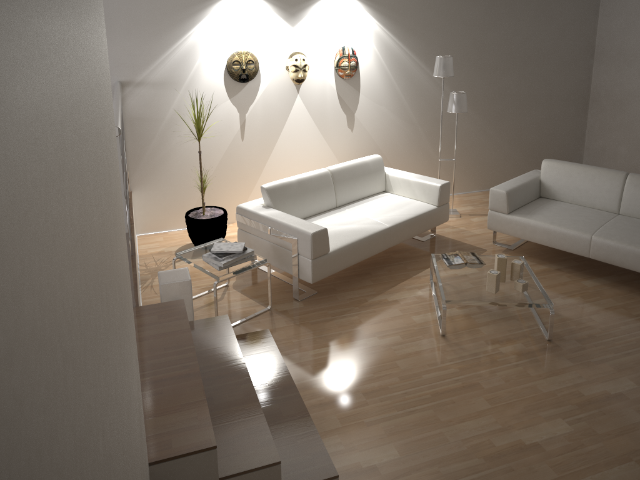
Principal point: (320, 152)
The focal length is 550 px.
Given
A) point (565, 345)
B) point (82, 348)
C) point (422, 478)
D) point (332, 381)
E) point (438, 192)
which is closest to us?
point (82, 348)

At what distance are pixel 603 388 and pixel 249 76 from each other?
12.5 ft

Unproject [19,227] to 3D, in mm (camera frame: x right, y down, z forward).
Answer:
(-125, 31, 228)

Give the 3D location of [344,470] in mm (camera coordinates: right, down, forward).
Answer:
(111, 1473, 2531)

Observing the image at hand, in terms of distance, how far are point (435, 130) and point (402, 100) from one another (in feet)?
1.83

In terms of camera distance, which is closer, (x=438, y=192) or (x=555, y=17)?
(x=438, y=192)

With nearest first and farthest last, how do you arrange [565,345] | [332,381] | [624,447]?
1. [624,447]
2. [332,381]
3. [565,345]

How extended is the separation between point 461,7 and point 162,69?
3.24 metres

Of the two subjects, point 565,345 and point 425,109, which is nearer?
point 565,345

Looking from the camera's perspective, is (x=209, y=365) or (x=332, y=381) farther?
(x=332, y=381)

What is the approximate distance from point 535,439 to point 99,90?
9.00 ft

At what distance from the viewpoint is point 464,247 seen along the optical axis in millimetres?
4988

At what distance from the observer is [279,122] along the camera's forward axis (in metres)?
5.55

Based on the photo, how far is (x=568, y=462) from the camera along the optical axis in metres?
2.57

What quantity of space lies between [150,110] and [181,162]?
583mm

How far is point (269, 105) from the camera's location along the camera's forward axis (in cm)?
548

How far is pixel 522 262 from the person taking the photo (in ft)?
12.4

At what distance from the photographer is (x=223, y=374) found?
275 centimetres

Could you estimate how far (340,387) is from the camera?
3105mm

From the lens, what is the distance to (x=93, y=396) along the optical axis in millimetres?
440

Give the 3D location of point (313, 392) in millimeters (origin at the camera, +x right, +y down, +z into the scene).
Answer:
(-37, 1343, 3066)

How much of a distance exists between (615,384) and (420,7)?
397 centimetres

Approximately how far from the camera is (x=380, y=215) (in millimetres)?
4660
